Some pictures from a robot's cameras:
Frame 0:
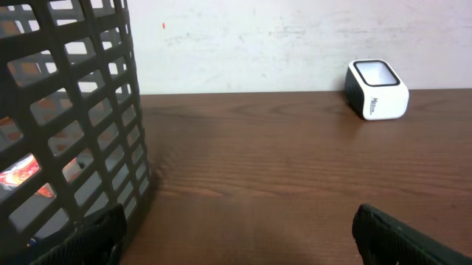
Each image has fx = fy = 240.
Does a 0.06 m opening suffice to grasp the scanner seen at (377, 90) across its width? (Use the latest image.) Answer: nope
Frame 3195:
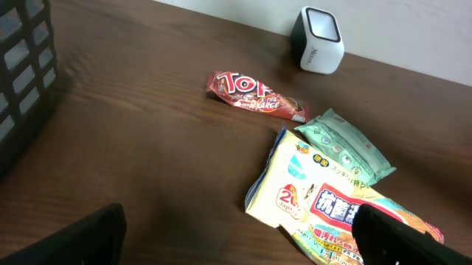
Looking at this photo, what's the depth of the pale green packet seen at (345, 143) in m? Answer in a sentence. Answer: From where the picture was taken, the pale green packet seen at (345, 143) is about 0.319 m away.
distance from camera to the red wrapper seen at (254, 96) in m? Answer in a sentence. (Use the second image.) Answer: In camera coordinates, the red wrapper seen at (254, 96) has a depth of 0.335 m.
